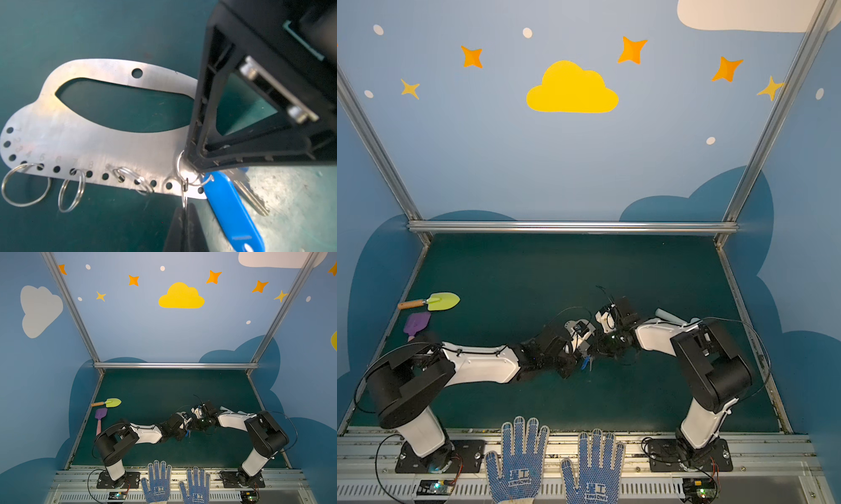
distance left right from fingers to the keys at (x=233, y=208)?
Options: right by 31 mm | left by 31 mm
right by 31 mm

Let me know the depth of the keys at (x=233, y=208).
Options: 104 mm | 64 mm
104 mm

